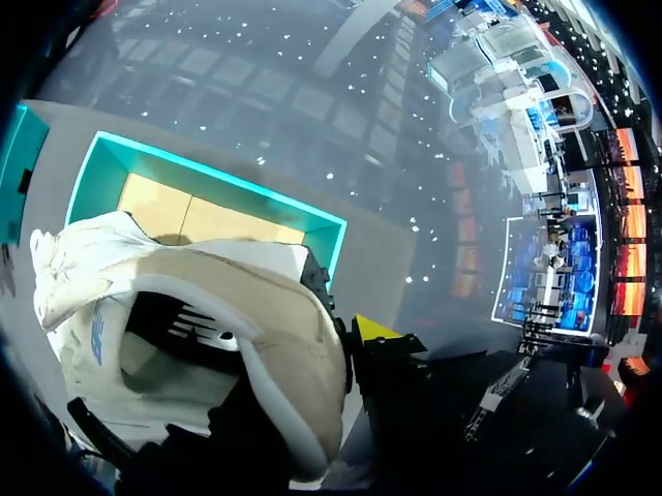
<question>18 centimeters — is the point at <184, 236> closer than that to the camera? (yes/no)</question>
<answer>No.</answer>
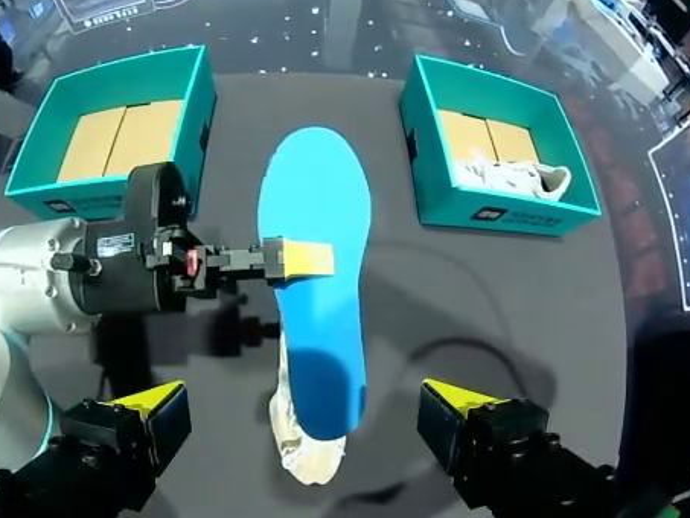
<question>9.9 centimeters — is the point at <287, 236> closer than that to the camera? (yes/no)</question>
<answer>No.</answer>
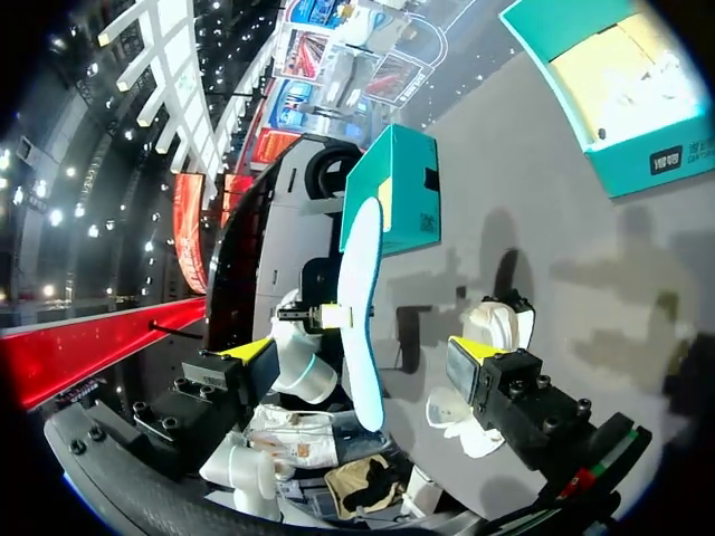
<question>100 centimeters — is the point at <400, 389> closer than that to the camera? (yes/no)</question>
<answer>Yes.</answer>
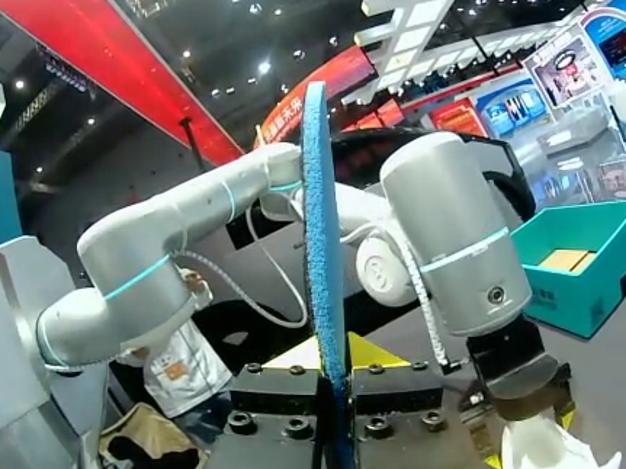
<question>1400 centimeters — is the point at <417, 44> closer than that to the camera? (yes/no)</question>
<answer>Yes.</answer>
